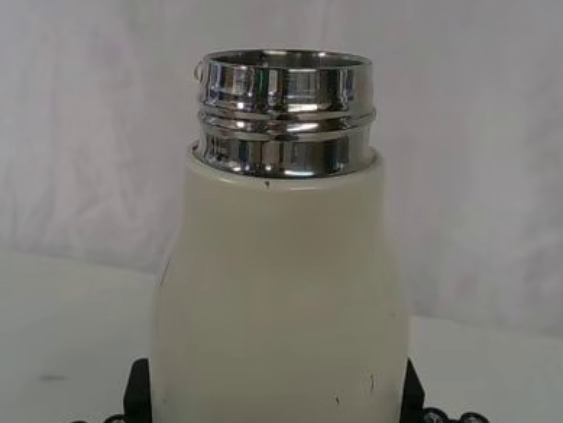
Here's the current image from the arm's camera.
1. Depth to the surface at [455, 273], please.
Approximately 0.519 meters
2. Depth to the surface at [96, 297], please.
Approximately 0.481 meters
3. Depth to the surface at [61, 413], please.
Approximately 0.344 meters
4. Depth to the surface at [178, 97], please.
Approximately 0.534 meters
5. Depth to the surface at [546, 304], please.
Approximately 0.507 meters
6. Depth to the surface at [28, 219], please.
Approximately 0.632 meters
